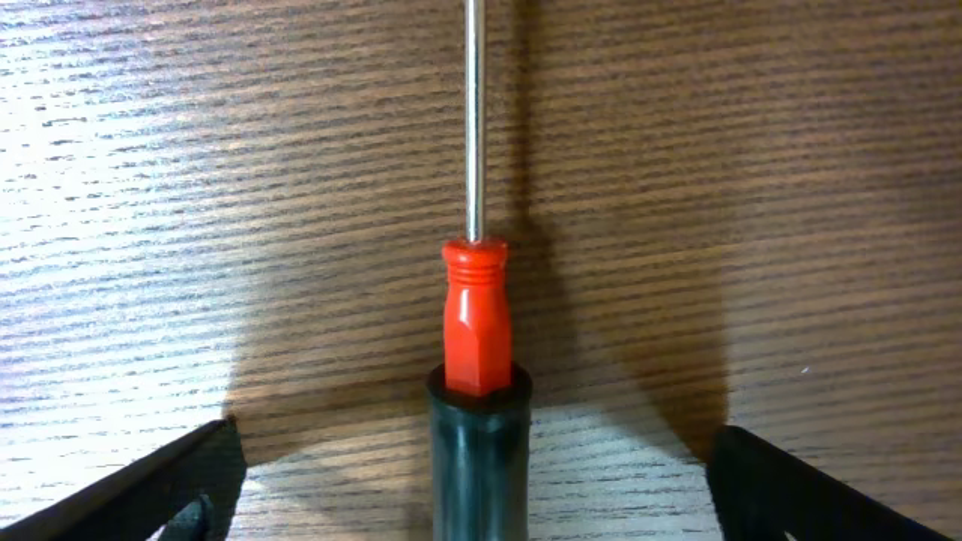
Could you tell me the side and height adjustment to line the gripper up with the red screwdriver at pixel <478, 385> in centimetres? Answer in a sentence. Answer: You point straight at the red screwdriver at pixel <478, 385> after moving 0 centimetres to the right and 2 centimetres up.
